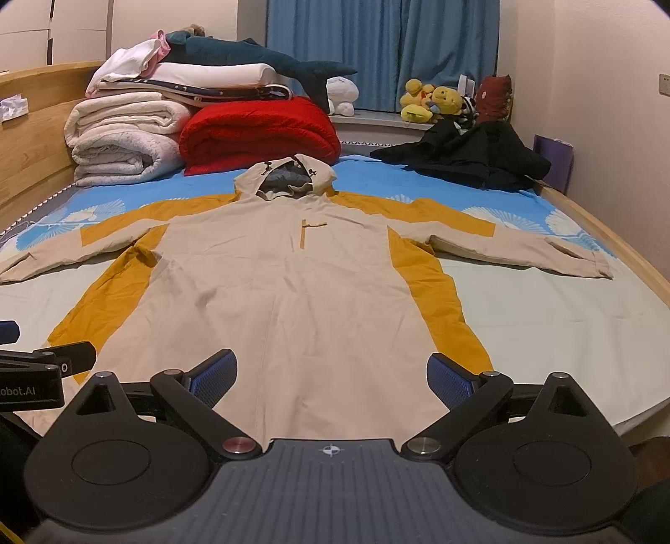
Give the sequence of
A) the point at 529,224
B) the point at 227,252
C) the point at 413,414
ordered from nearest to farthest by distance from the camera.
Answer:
the point at 413,414 < the point at 227,252 < the point at 529,224

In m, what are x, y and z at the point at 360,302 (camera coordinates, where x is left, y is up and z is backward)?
(-0.038, -0.030, -0.434)

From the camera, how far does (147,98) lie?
0.888m

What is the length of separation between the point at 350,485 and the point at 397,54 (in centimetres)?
235.3

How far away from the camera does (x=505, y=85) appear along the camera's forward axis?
119.7cm

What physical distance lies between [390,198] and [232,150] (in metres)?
0.581

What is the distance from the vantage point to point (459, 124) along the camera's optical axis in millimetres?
1472

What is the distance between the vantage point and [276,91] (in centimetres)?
97.8

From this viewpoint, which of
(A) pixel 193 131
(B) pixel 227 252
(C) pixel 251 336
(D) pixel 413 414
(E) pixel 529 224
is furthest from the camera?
(A) pixel 193 131

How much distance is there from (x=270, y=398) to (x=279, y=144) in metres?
0.902

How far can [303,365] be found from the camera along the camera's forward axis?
0.340 metres

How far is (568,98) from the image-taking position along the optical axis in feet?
3.470

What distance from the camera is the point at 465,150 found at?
1.033m

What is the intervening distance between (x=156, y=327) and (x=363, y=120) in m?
1.392

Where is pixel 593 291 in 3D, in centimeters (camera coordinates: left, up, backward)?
(-53.0, -2.1, -47.3)

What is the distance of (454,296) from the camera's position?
432 mm

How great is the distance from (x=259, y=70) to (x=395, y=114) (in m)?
1.181

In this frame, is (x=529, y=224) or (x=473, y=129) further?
(x=473, y=129)

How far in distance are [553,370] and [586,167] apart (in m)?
1.336

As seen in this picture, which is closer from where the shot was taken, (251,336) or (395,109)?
(251,336)

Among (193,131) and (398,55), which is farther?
(398,55)

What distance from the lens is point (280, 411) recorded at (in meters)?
0.284

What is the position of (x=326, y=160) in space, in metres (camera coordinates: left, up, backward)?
(0.022, 0.417, -1.026)
